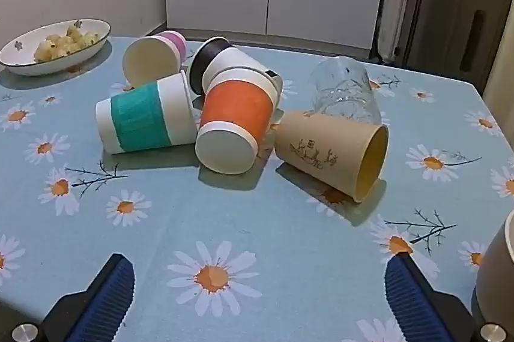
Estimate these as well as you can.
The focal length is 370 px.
<question>Should the camera swing left or right to bring the brown paper cup seen at (x=343, y=153) toward the centre of the view?</question>
<answer>Right</answer>
<question>For a person standing opposite the camera and facing it, which side of the orange-banded cup seen at (x=242, y=96) is the brown paper cup seen at (x=343, y=153) on from their point of view, right or left?</question>
<answer>Left</answer>
<question>Rejecting the object shown higher in the frame, which of the orange-banded cup seen at (x=242, y=96) or the brown paper cup seen at (x=343, y=153) would be chosen?</question>
<answer>The brown paper cup</answer>
